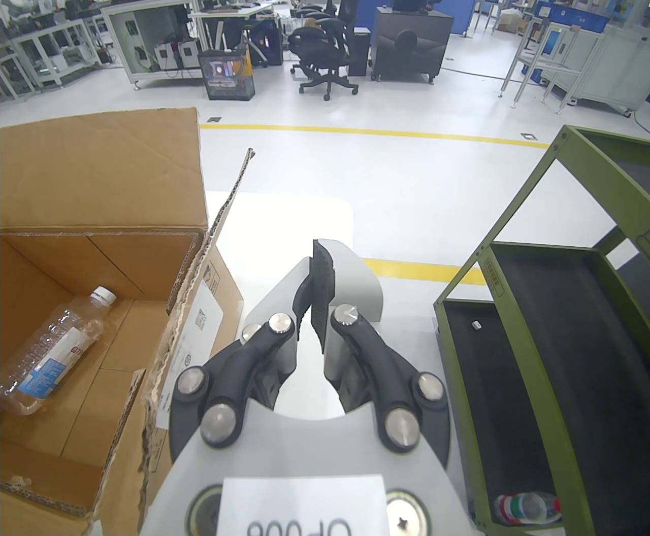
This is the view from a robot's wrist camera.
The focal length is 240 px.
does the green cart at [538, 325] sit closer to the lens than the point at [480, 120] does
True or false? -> True
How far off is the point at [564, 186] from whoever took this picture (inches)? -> Approximately 63 inches
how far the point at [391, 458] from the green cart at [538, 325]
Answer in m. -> Approximately 0.70 meters
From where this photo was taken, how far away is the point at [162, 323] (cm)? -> Approximately 37 centimeters
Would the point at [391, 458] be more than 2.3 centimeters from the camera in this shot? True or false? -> True
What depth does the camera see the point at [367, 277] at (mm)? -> Approximately 108 millimeters
